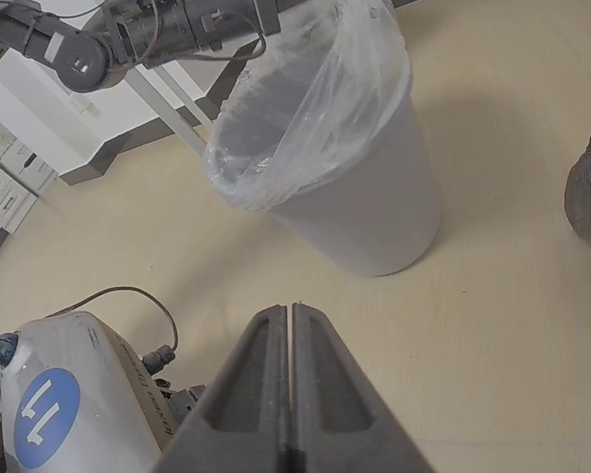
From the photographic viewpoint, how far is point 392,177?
10.60 inches

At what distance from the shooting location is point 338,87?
21.3cm

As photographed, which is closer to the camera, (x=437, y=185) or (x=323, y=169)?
(x=323, y=169)

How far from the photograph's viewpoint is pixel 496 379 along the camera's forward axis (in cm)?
29.2

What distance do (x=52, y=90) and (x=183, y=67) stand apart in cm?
89.7

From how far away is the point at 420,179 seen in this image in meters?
0.307

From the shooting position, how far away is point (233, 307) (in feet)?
1.741

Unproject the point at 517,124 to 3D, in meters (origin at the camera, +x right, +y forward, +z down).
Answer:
(0.339, 0.396, -0.148)

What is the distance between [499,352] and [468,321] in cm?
4.9

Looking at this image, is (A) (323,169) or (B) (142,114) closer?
(A) (323,169)

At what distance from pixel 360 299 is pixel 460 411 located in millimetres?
181

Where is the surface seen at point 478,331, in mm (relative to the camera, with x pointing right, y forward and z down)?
(197, 324, 112)

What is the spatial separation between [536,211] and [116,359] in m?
0.487

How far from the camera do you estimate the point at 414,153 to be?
27.7cm

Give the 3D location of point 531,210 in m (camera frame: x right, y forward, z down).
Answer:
(0.294, 0.342, -0.016)

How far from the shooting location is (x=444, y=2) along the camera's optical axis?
635 millimetres

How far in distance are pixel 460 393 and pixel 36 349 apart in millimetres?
431

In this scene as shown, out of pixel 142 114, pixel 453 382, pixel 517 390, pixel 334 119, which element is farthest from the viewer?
pixel 142 114

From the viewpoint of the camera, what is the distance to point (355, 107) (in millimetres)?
212

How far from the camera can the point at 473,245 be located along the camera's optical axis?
1.214 ft

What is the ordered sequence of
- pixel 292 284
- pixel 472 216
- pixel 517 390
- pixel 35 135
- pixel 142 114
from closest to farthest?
pixel 517 390, pixel 472 216, pixel 292 284, pixel 142 114, pixel 35 135

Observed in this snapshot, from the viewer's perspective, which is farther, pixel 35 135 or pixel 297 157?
pixel 35 135

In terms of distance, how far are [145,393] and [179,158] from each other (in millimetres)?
837
